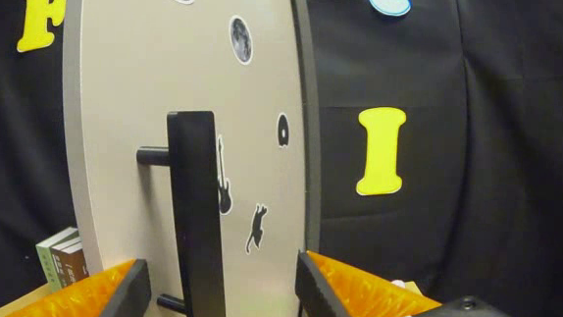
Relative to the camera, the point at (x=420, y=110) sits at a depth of 103.1 centimeters.
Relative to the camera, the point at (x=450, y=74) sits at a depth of 103.0 centimeters.
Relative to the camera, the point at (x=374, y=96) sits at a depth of 100.2 centimeters.
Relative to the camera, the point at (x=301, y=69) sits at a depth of 45.3 centimeters.
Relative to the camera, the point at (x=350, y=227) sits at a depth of 106.1 centimeters.
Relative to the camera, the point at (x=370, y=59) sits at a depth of 98.3 centimeters.
